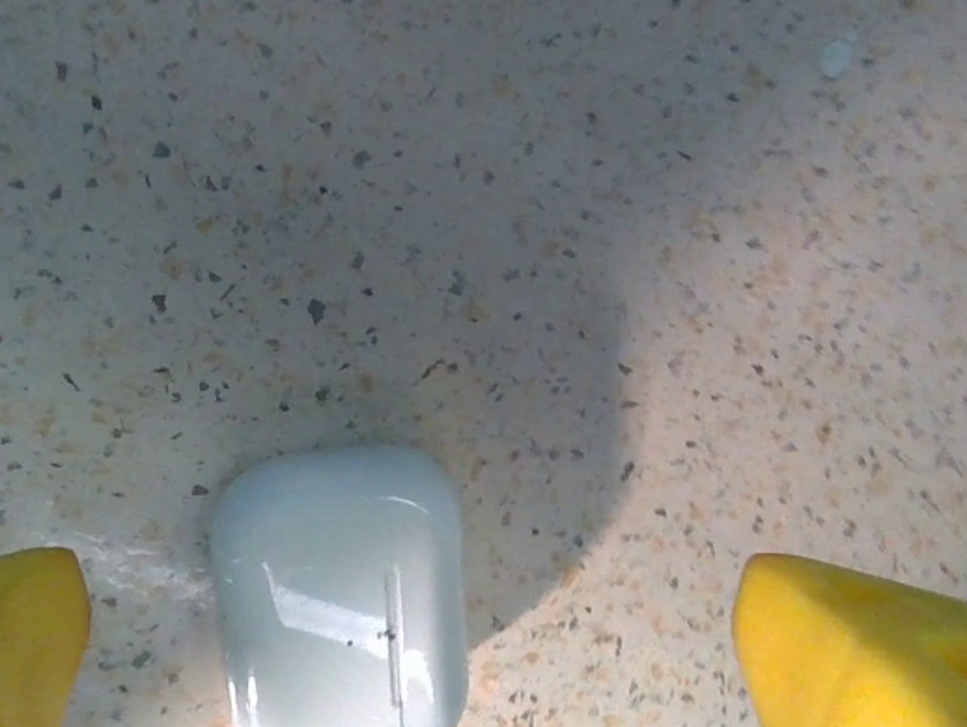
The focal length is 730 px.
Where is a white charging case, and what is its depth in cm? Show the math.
Position in the image: (336, 572)
Endpoints: (221, 623), (464, 599)
Apparent size = √((464 - 221)² + (623 - 599)²) = 244 px
True size ≈ 4.3 cm
Distance = focal length × true size / apparent size = 730 × 4.3 / 244 = 12.9 cm
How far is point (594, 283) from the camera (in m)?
0.144
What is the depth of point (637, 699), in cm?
16.0
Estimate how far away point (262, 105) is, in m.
0.128
